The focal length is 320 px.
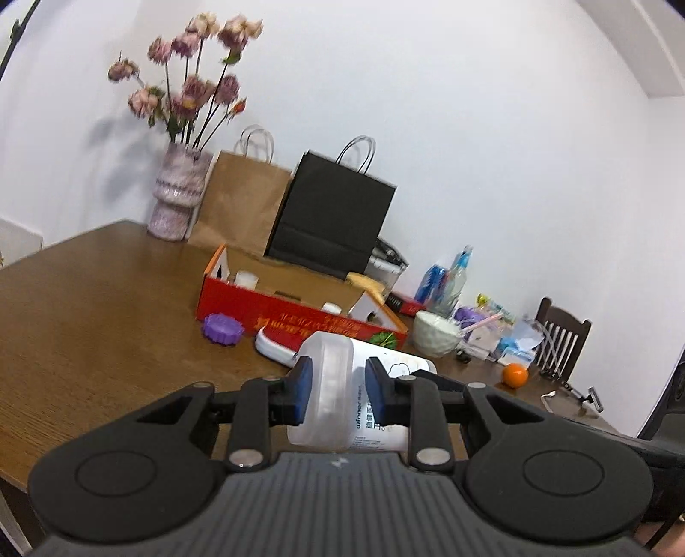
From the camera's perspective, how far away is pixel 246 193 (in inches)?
30.81

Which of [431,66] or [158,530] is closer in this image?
[158,530]

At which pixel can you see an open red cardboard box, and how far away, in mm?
[300,317], 461 mm

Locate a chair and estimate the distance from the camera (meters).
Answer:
[561,339], 1.159 meters

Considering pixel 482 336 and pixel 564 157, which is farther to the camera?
pixel 564 157

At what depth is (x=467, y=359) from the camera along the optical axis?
28.10 inches

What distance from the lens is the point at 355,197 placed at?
31.45 inches

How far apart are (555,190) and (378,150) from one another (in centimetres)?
77.8

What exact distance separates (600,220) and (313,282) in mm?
1426

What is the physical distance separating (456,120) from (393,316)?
0.722 m

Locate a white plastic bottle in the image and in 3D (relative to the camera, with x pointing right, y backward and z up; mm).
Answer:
[330,356], at (-5, -148, -33)

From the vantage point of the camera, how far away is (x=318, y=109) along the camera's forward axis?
807mm

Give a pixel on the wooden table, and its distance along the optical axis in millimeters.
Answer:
(107, 308), 346 millimeters

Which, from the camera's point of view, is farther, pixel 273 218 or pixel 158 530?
pixel 273 218

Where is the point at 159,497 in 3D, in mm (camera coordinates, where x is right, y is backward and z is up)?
(-33, -42, -39)

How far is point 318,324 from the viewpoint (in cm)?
47.1

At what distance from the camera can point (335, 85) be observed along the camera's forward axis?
2.599ft

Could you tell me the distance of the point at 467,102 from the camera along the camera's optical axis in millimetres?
875

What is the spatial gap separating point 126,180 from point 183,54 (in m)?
0.429

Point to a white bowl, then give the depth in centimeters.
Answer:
(435,339), 64.9 centimeters

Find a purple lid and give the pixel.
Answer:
(223, 328)

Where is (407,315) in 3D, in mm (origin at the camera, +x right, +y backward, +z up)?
(199, -940, -92)

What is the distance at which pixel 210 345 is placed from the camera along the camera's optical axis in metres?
0.386
